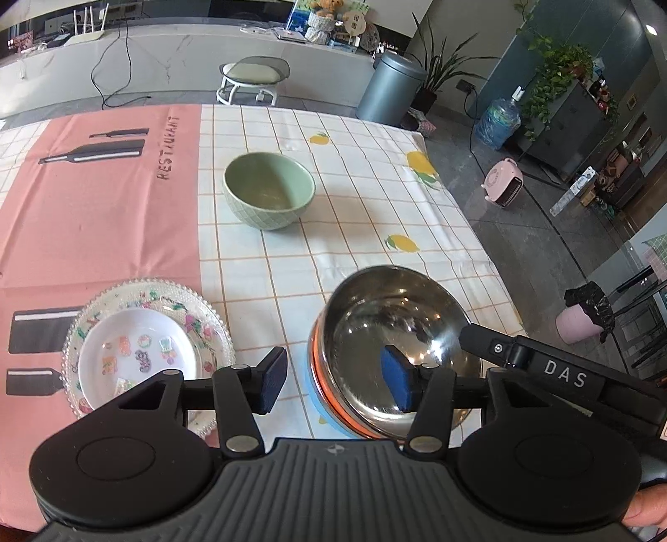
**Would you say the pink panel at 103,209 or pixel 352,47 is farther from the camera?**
pixel 352,47

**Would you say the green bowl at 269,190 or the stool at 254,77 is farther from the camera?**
stool

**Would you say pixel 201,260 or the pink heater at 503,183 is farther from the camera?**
pink heater at 503,183

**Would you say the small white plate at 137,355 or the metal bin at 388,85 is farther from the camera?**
metal bin

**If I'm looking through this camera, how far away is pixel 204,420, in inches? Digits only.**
7.7

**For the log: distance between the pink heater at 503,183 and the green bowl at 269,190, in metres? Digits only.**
1.446

